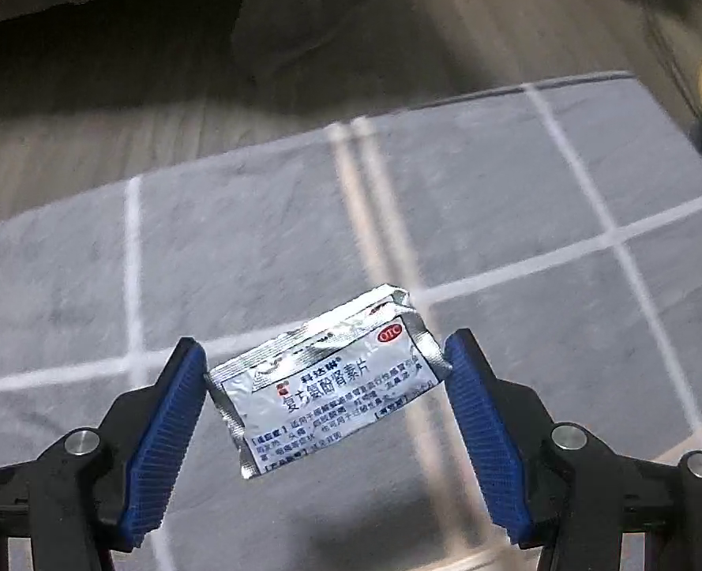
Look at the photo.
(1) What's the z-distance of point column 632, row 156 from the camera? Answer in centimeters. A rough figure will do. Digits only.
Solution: 26
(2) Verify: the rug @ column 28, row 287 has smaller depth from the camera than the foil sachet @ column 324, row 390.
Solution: no
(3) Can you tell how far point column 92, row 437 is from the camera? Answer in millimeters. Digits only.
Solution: 73
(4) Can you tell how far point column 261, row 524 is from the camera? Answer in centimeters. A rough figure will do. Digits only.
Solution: 18
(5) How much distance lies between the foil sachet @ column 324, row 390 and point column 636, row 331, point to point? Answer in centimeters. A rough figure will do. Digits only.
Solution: 18
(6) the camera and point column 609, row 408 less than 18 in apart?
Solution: yes
